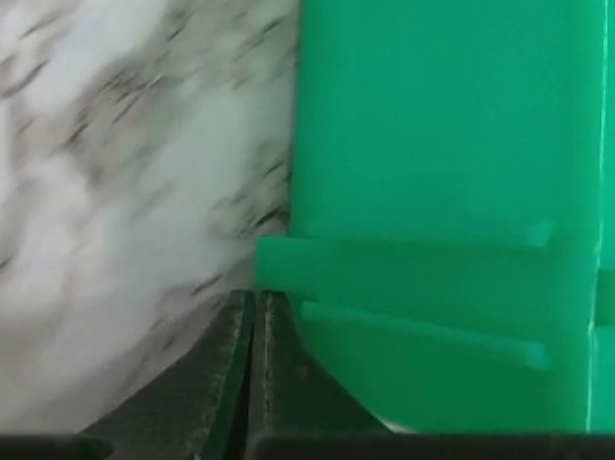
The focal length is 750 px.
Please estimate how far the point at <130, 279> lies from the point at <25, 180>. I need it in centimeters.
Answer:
I get 2.6 centimeters.
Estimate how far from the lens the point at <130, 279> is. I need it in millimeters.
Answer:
Approximately 140 millimeters.
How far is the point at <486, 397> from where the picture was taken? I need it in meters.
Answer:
0.110 meters, roughly.
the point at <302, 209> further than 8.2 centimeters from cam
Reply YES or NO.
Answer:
YES
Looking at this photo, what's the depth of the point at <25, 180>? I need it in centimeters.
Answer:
About 12.8 centimeters.
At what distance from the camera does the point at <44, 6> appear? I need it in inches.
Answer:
It's about 5.1 inches away.
